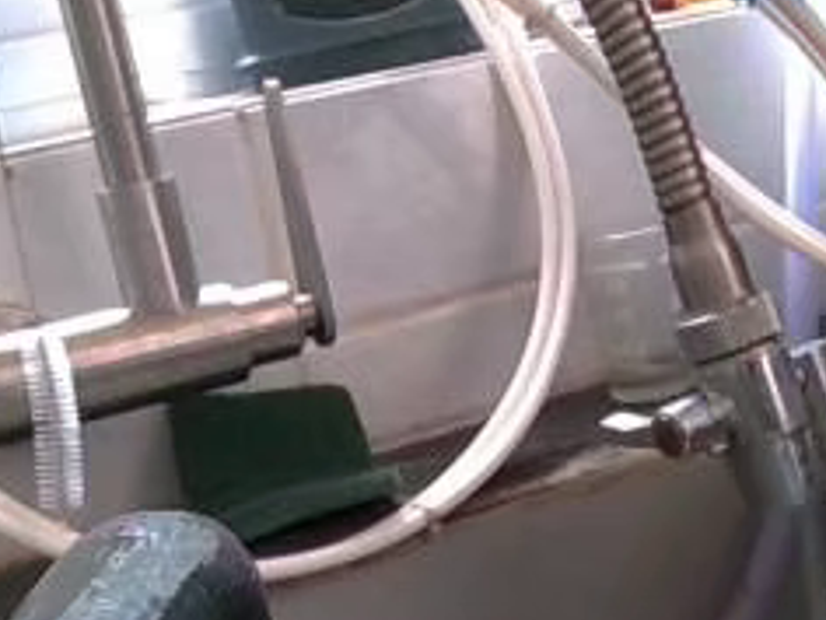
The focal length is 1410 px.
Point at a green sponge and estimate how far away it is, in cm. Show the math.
Position in the image: (271, 460)
Edge pixels: (184, 481), (361, 427)
Apparent size = √((361 − 184)² + (481 − 427)²) = 185 px
Real size ≈ 6.0 cm
Depth = focal length × real size ÷ apparent size = 1410 × 6.0 ÷ 185 = 45.7 cm
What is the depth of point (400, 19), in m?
0.498
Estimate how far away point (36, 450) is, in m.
0.369
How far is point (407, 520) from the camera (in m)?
0.417
